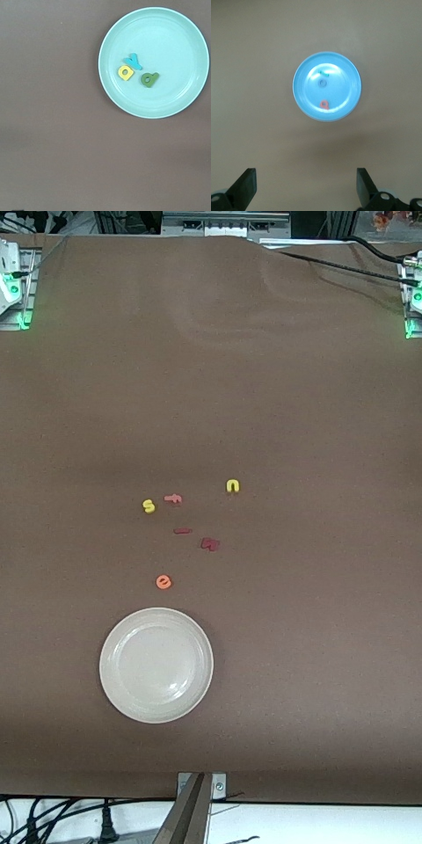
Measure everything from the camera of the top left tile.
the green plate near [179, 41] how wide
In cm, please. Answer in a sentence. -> For the green plate near [179, 41], the width is 19.9 centimetres.
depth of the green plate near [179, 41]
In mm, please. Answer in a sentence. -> Measured from the camera, the green plate near [179, 41] is 503 millimetres away.
